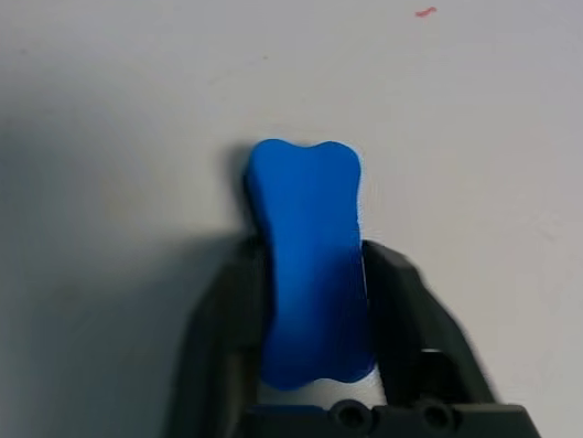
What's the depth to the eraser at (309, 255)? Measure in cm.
It's about 12.1 cm away.
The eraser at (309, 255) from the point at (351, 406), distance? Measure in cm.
5.7 cm
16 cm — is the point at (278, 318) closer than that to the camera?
Yes.
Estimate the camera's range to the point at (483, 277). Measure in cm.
Looks like 14.4 cm.
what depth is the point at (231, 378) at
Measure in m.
It's about 0.079 m away.
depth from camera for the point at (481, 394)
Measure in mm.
Depth: 77 mm.
